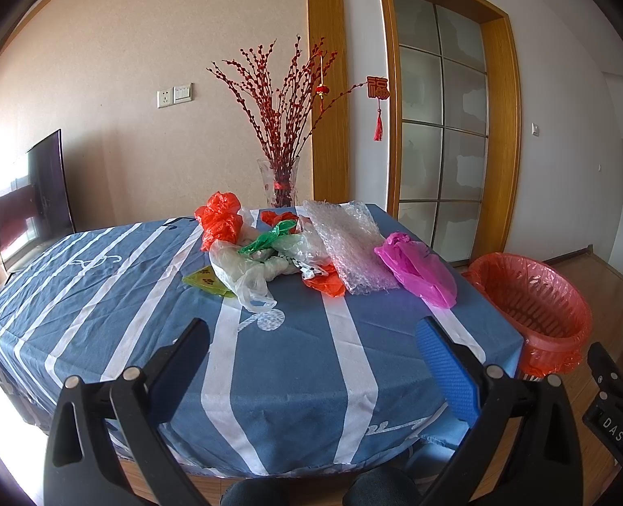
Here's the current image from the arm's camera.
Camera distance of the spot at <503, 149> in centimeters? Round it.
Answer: Approx. 120cm.
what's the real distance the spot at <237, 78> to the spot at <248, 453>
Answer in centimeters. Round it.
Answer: Approx. 114cm.
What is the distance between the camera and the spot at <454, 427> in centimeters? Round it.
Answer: Approx. 27cm.
